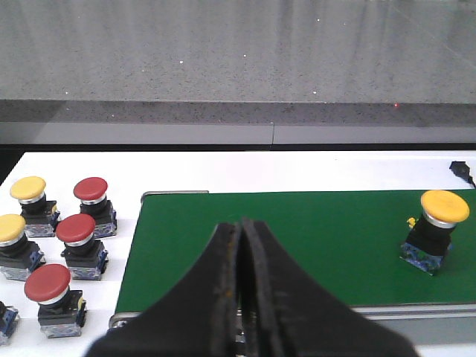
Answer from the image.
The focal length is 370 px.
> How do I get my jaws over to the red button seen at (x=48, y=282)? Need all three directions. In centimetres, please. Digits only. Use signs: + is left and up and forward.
16.7, -14.4, 17.8
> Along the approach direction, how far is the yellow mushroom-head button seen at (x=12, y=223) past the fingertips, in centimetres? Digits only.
24.6
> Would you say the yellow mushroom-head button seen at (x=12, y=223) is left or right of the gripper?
left
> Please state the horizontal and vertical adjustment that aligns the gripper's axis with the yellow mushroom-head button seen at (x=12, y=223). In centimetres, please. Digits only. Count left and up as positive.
23.2, -12.2
